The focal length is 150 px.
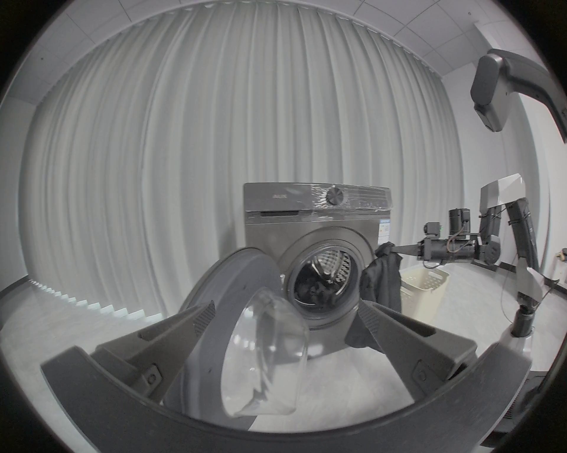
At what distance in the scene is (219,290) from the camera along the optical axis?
179 mm

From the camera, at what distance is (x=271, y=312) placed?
0.295 meters

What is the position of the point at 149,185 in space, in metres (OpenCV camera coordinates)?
(-0.781, -0.238, 0.700)

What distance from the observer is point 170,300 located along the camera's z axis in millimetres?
805

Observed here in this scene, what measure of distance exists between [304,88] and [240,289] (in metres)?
1.234

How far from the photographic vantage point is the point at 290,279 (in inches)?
20.79

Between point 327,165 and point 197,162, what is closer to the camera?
point 197,162

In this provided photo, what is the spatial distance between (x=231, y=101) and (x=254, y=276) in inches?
39.73

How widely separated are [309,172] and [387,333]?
981 mm

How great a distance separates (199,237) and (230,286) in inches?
28.98

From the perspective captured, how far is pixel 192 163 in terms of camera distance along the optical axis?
0.738 meters

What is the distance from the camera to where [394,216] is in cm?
110.0

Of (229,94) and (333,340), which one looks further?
(229,94)

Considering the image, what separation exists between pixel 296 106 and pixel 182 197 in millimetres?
927

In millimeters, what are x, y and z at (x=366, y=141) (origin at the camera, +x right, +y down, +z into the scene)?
(600, -620, 931)

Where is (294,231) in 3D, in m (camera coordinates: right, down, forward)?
(0.037, 0.015, 0.496)

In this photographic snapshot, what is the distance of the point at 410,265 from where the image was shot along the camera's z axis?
1236 mm

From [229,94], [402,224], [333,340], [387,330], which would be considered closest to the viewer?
[387,330]

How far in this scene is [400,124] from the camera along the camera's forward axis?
95.4 cm

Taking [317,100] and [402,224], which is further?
[402,224]

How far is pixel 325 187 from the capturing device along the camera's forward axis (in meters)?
0.499

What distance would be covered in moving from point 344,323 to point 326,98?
1388mm

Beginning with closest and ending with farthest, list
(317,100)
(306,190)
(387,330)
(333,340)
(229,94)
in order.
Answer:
(387,330)
(306,190)
(333,340)
(229,94)
(317,100)
